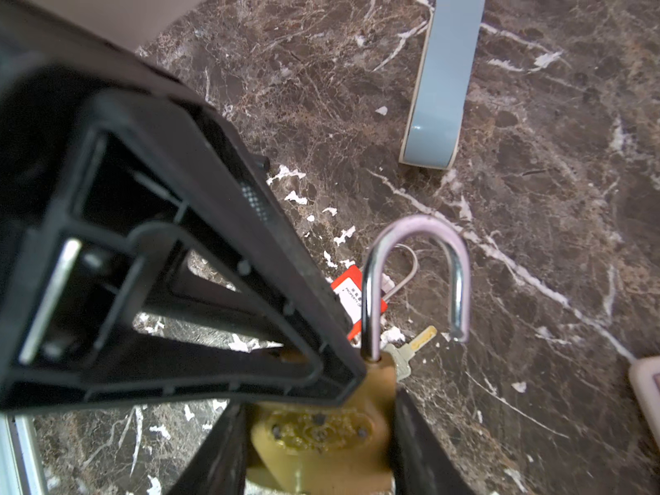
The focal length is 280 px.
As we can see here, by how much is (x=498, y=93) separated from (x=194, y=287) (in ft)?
0.928

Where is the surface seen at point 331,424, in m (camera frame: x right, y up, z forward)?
(0.000, -0.049, 0.082)

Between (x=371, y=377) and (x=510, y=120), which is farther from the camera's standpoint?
(x=510, y=120)

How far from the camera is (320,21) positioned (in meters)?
0.298

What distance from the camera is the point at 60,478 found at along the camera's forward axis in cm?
21.9

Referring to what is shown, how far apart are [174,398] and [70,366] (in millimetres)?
22

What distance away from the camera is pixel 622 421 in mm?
181

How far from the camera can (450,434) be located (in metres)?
0.191

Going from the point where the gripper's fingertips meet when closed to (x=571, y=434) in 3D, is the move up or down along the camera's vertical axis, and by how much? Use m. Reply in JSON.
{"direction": "down", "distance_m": 0.060}

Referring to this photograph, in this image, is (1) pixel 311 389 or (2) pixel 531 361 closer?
(1) pixel 311 389

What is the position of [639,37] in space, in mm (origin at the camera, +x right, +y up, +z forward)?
(254, 163, 243)

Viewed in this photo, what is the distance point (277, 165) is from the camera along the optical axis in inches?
10.34

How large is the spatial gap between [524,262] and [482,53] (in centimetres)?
18.2

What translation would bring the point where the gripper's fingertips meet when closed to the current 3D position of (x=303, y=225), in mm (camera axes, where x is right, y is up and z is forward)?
(-18, 69, 150)

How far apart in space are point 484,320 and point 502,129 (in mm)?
150

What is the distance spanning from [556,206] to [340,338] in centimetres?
23.0

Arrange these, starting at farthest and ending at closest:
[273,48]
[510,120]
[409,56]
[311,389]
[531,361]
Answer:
1. [273,48]
2. [409,56]
3. [510,120]
4. [531,361]
5. [311,389]

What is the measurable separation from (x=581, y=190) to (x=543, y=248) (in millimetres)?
53

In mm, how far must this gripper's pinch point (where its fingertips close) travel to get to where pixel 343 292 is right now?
114

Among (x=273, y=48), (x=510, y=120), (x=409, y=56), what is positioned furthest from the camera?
(x=273, y=48)

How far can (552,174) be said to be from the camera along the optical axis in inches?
8.87

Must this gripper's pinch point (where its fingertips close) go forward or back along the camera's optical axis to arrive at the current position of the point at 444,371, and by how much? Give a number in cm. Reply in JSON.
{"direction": "forward", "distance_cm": 10.8}

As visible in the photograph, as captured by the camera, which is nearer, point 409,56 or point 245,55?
point 409,56

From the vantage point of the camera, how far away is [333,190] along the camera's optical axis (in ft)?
0.814

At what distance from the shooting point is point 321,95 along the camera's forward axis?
0.275 meters

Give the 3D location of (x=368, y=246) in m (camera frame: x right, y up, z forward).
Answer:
(0.031, 0.001, 0.232)

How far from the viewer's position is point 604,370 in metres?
0.189
